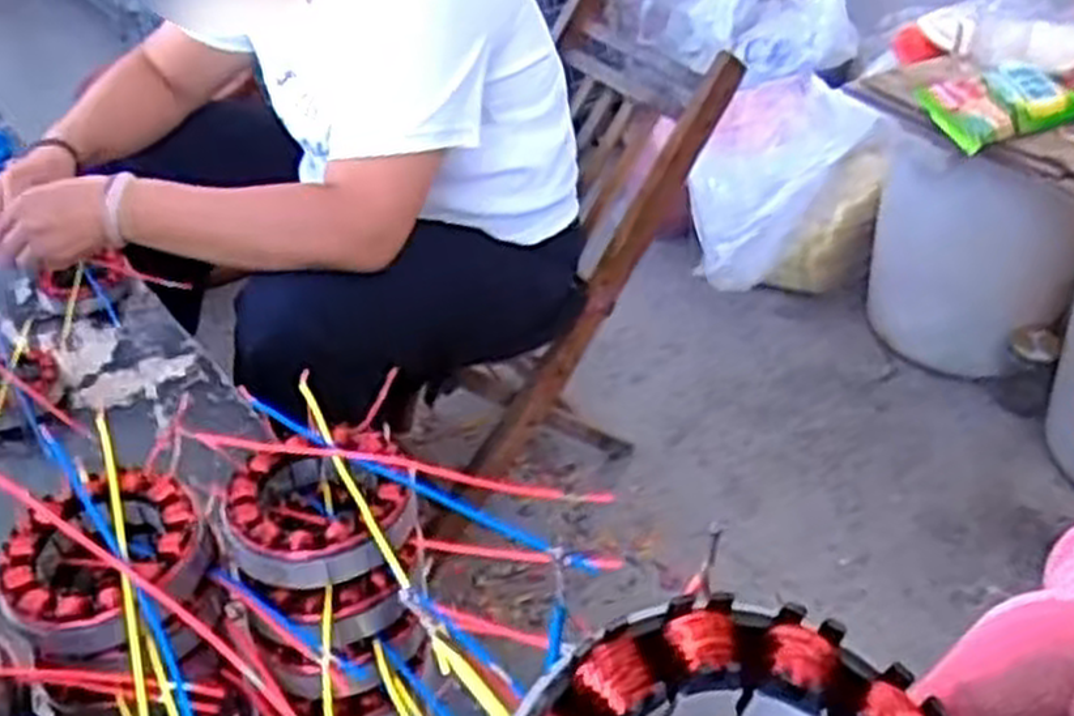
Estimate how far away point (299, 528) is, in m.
0.481
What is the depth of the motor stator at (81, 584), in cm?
48.0
